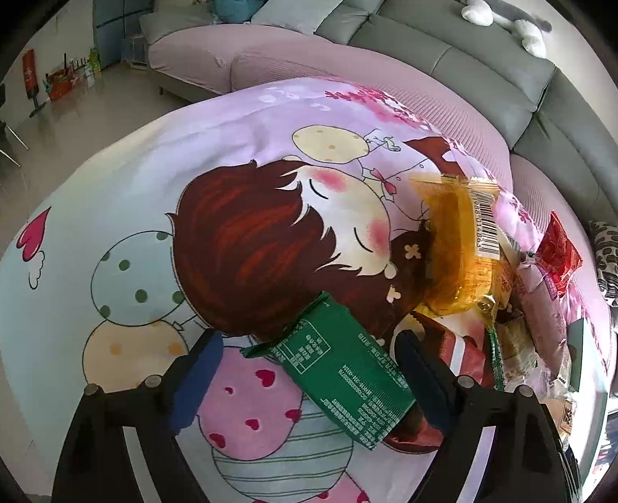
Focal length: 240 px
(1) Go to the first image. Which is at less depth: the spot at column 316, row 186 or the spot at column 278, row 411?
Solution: the spot at column 278, row 411
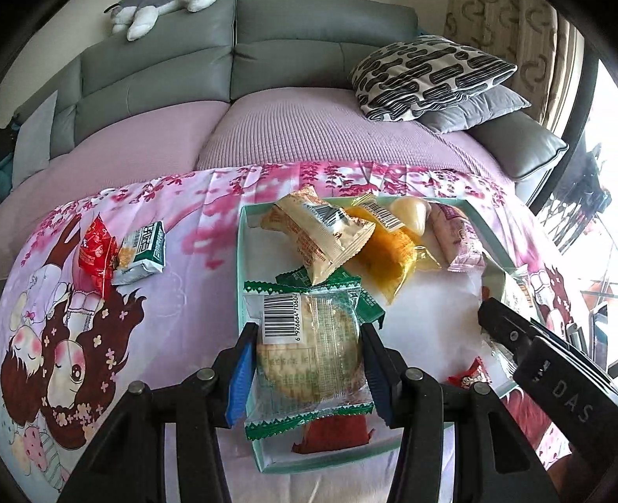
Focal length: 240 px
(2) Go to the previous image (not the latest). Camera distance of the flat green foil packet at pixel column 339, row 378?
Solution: 3.6 inches
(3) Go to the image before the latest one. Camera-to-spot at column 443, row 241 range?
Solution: 5.2 inches
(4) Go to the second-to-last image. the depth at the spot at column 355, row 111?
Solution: 9.6 inches
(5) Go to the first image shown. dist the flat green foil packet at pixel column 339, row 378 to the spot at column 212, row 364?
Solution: 2.2 inches
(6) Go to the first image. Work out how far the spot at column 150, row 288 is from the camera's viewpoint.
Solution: 4.1 inches
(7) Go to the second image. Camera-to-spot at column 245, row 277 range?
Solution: 8.0 inches
